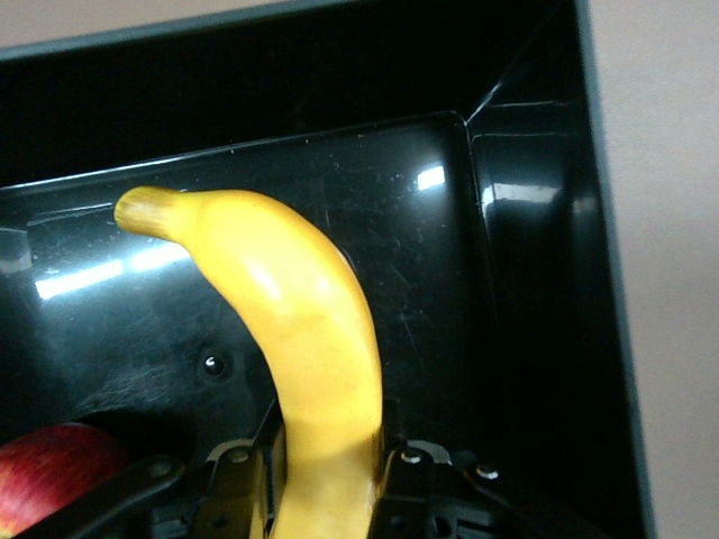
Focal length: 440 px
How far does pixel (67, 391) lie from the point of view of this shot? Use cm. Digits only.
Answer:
22
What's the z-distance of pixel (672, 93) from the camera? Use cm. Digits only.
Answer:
22
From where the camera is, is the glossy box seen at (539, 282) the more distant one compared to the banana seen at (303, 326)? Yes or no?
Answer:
Yes.
